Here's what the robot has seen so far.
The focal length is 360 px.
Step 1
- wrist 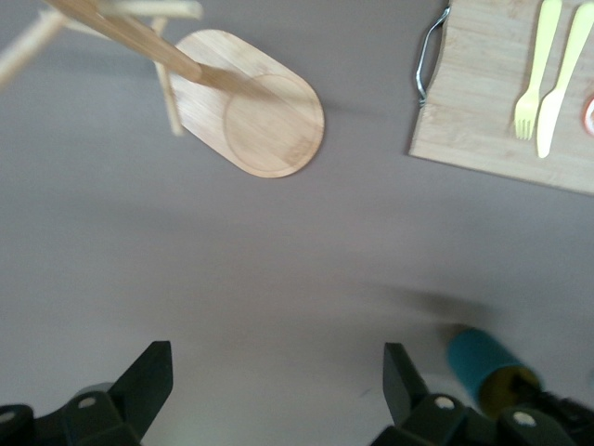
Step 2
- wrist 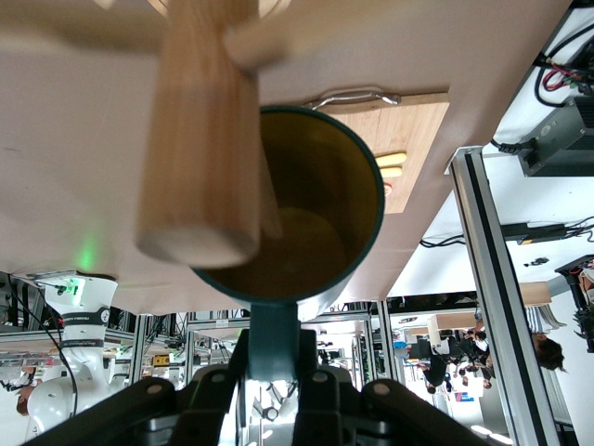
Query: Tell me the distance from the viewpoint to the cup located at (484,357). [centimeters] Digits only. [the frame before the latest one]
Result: 43.9
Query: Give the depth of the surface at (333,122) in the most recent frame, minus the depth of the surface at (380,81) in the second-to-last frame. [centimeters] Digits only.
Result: -31.0
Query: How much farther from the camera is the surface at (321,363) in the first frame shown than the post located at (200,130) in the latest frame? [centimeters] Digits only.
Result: 47.1
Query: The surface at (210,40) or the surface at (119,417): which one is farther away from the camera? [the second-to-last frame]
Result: surface at (210,40)
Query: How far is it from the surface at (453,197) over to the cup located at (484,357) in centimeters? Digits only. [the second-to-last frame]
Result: 20.5
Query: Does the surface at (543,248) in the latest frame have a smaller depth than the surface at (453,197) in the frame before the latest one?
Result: No
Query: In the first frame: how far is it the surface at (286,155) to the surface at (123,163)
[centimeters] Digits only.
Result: 22.3
